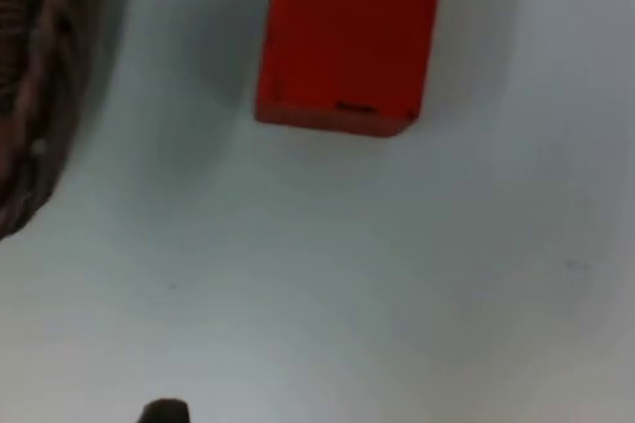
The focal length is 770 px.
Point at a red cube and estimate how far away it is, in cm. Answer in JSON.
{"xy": [350, 32], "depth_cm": 22.6}
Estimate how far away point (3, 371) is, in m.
0.28
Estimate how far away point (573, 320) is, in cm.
27.2
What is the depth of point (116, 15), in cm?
27.9
